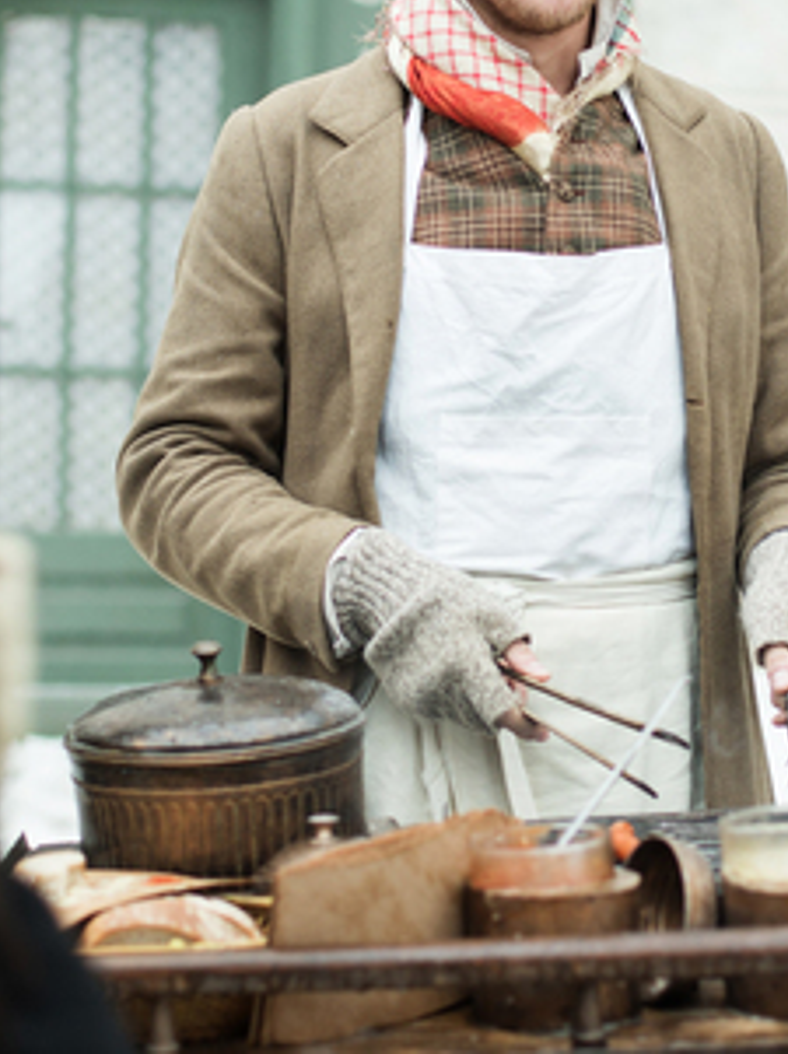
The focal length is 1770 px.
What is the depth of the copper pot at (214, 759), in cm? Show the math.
Endpoints: (64, 744), (362, 744)
Physical size ≈ 27.3 cm
Size in the image = 362 − 64 = 298 px
Distance = focal length × physical size ÷ size in the image = 1770 × 27.3 ÷ 298 = 162.2 cm
